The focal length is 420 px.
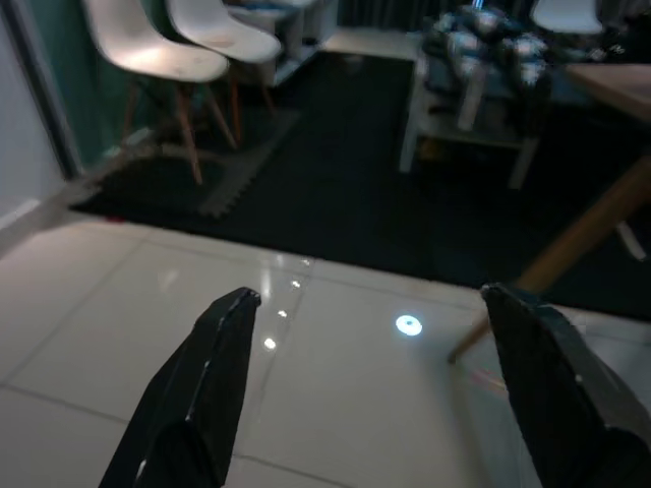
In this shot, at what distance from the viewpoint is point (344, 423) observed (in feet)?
2.98

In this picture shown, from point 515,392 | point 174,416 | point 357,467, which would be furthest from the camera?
point 357,467

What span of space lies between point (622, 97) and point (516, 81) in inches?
35.82

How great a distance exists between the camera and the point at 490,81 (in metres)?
1.45

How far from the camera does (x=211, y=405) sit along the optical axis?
0.07m

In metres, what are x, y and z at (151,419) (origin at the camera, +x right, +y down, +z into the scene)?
(-0.028, 0.028, 0.065)

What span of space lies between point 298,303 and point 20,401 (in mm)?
656

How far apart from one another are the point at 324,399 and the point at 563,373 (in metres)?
0.93

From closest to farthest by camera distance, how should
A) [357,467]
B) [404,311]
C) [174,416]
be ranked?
1. [174,416]
2. [357,467]
3. [404,311]

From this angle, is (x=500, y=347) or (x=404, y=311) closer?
(x=500, y=347)

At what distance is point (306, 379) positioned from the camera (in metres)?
0.97

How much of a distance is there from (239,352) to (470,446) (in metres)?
0.96

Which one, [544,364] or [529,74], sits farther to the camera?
[529,74]

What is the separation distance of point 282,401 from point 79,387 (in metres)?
0.45

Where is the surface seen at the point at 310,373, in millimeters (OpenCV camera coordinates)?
(-47, 313, 987)

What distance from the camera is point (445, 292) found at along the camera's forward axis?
1233 mm

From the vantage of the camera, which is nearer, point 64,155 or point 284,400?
point 284,400

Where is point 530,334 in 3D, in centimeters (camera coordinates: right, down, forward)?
(4.1, 1.9, 8.5)

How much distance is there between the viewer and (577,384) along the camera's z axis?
0.07 m

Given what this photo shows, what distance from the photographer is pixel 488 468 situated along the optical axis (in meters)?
0.87

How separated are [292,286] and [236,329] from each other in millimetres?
1113

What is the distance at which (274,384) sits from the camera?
0.96 metres

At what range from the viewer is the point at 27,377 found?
0.92 m
